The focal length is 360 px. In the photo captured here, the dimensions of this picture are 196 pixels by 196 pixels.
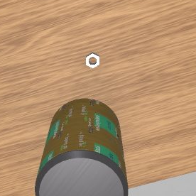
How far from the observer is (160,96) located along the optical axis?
377 millimetres

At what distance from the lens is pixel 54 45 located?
14.00 inches

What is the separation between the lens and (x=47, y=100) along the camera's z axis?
0.378m

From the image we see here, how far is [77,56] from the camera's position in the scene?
36.0 cm

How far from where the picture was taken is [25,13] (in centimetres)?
34.3

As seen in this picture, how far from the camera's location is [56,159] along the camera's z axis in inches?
11.03
